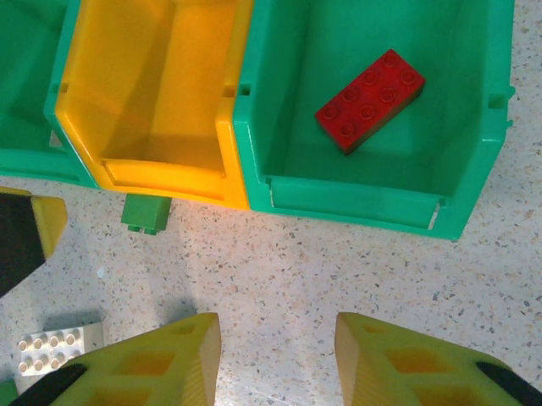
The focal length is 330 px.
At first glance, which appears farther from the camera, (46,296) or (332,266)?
(46,296)

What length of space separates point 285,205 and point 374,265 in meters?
0.072

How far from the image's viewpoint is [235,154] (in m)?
0.181

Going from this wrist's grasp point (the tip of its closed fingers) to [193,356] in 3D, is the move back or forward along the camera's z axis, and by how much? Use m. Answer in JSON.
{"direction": "back", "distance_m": 0.027}

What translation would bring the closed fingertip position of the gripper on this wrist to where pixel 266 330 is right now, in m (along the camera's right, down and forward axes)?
(-0.005, 0.052, 0.137)

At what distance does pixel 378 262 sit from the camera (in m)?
0.215

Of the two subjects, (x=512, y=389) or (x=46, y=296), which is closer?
(x=512, y=389)

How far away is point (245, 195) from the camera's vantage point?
0.203 metres

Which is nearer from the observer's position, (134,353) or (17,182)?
(134,353)

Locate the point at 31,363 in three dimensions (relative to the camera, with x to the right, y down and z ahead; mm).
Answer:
(-189, 124, 258)

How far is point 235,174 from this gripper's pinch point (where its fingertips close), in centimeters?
11.5

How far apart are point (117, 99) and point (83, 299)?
16.8cm

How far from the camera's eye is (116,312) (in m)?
0.266

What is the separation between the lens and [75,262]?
28.5cm

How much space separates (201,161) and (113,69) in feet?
0.289

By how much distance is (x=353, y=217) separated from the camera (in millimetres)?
189

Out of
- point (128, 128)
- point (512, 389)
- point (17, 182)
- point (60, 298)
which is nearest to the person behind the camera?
point (512, 389)

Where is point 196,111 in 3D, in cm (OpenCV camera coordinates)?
(-6.1, -7.6, 26.5)

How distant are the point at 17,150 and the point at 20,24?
0.114 metres

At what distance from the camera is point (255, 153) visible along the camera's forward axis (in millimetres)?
177

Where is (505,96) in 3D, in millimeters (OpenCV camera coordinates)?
(97, -46, 136)

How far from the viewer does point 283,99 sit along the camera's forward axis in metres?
0.210

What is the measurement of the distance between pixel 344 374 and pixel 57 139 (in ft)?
0.960

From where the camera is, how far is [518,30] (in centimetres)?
20.9

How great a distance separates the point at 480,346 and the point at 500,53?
15.9cm

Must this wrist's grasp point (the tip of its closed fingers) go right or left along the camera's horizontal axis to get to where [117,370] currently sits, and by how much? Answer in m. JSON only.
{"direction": "left", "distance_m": 0.032}

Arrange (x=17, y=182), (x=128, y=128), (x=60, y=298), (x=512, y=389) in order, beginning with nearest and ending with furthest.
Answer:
(x=512, y=389) → (x=128, y=128) → (x=60, y=298) → (x=17, y=182)
